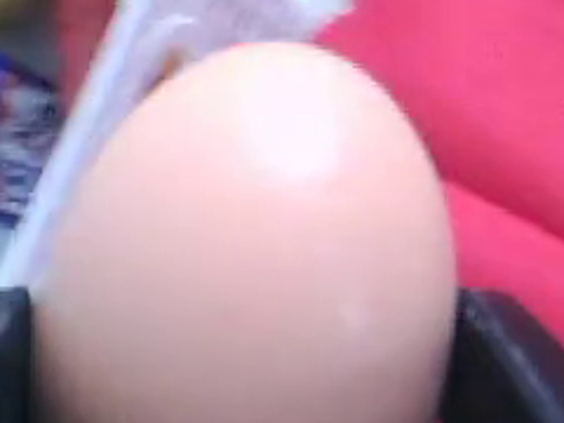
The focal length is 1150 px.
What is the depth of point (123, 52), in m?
0.236
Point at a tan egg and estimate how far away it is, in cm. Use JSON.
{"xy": [245, 320], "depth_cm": 9.9}
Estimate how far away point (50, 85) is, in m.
0.323
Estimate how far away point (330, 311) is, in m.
0.100
